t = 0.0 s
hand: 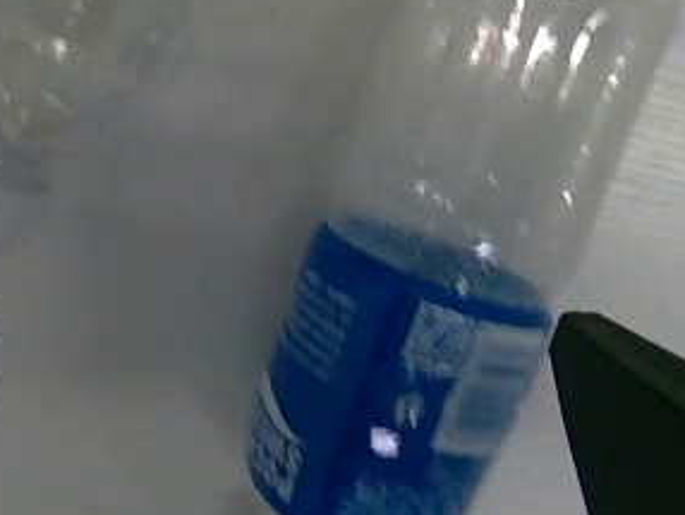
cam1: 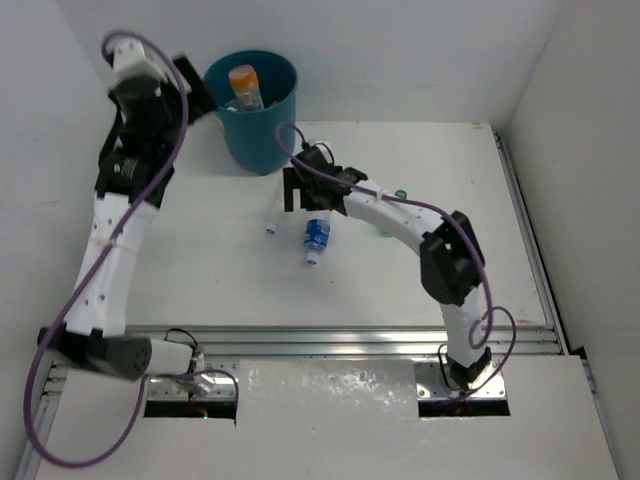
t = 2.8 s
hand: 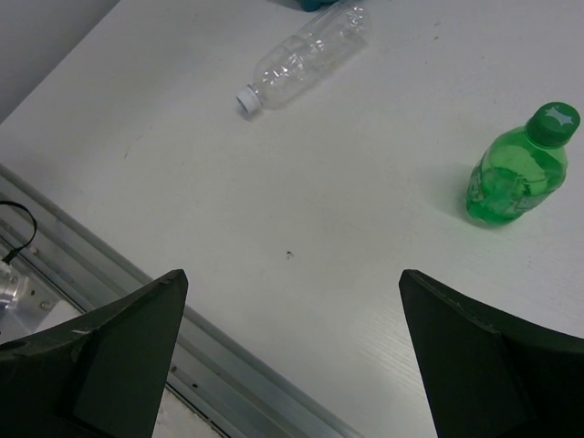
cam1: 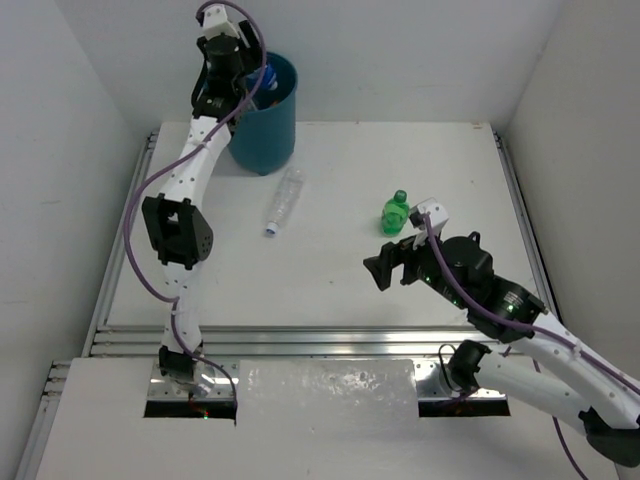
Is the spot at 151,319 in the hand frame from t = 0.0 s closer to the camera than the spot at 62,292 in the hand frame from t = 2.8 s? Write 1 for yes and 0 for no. 1
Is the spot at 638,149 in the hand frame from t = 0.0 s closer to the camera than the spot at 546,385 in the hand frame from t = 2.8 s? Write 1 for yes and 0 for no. 0
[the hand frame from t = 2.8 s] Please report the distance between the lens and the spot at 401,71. Roughly 49.6cm.
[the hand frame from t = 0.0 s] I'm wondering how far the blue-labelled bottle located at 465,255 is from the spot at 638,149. Roughly 7.1cm.
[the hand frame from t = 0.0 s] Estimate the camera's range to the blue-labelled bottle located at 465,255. Roughly 23.0cm.
